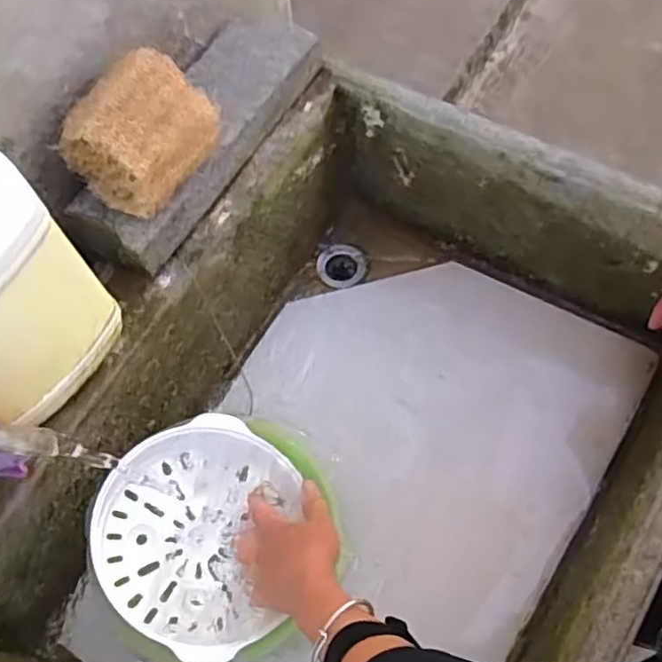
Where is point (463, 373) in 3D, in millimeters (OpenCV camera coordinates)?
(153, 53, 738)

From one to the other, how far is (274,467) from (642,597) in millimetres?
345

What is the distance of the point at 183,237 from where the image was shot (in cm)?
63.2

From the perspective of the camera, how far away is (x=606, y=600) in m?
0.443

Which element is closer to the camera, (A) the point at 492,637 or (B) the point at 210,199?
(A) the point at 492,637

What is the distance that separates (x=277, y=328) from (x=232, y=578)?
315 millimetres

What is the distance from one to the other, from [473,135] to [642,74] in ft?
4.482

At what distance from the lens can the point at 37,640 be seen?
577 mm

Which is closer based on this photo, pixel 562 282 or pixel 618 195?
pixel 618 195

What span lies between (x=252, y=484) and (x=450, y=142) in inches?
15.73

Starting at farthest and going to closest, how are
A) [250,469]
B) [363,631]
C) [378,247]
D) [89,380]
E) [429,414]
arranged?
[378,247]
[429,414]
[250,469]
[89,380]
[363,631]

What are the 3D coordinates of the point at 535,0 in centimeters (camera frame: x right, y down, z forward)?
(54.1, -84.0, 188.8)

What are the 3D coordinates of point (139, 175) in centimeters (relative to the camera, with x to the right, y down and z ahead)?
(-15.2, -11.7, 54.9)

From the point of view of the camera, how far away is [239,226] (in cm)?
67.9

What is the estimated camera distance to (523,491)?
663mm

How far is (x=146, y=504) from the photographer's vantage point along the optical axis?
0.602 m

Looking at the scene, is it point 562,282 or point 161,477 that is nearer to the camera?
point 161,477

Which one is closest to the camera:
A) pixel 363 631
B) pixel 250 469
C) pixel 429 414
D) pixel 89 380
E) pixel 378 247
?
pixel 363 631

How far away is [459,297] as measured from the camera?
784 mm

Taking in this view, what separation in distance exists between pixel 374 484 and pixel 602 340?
1.026ft

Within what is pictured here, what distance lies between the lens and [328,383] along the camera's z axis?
736 millimetres

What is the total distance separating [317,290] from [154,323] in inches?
9.73

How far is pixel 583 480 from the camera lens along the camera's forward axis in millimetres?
661
